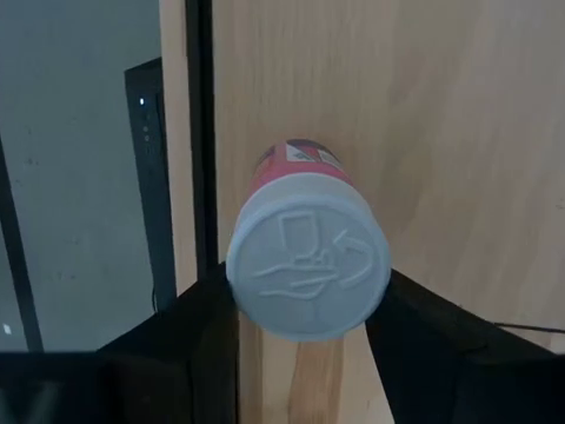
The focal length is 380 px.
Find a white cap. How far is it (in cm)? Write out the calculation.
Position in the image: (308, 258)
Opposite edges: (235, 234), (387, 282)
Span in pixels = sqrt((387 - 235)^2 + (282 - 234)^2) = 159 px
True span ≈ 3.6 cm
Distance = focal length * true span / span in pixels = 380 * 3.6 / 159 = 8.6 cm
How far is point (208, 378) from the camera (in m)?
0.069
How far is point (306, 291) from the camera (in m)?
0.087
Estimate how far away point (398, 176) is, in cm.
15.2
